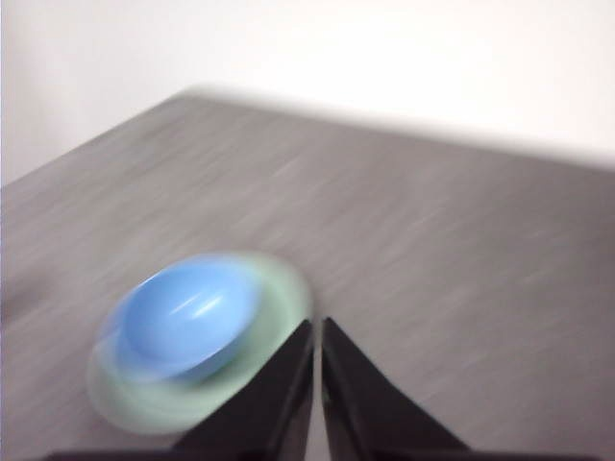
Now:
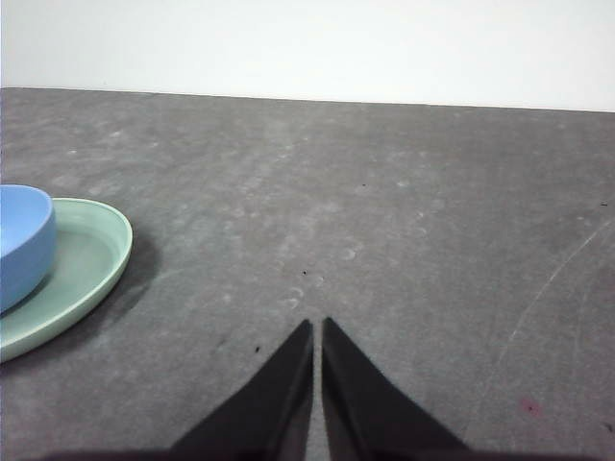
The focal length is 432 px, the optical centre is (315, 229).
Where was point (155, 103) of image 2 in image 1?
[313, 130]
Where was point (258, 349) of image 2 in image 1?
hidden
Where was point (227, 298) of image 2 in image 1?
hidden
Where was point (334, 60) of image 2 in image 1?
[491, 107]
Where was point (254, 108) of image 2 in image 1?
[403, 146]
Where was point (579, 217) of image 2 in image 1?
out of view
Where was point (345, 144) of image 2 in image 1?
[491, 210]
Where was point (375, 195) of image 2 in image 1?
[516, 286]
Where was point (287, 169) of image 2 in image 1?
[433, 237]
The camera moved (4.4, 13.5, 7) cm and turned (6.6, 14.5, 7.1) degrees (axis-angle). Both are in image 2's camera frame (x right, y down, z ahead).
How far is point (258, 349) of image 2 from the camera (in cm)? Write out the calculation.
Same point in image 1: hidden, so can't triangulate
Depth ≈ 27.0 cm
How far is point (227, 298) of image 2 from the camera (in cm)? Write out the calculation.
Same point in image 1: hidden, so can't triangulate
Depth ≈ 31.0 cm
